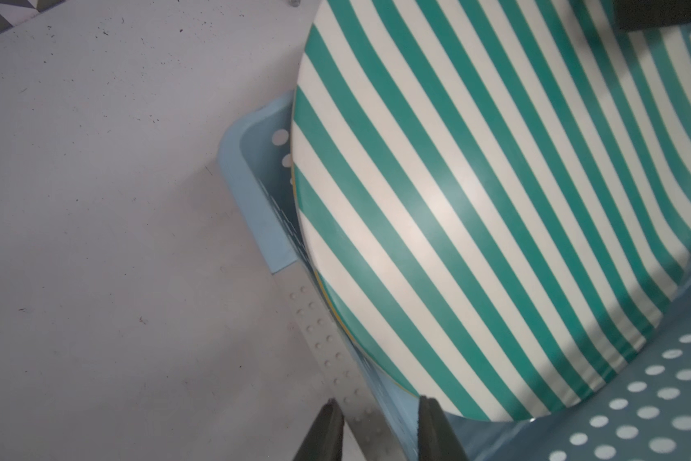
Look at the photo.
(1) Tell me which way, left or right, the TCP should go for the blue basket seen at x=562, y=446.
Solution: right
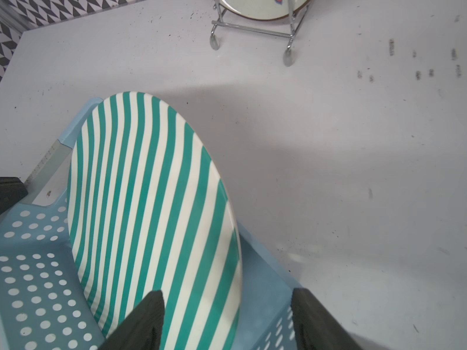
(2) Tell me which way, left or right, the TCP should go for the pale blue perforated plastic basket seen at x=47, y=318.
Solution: left
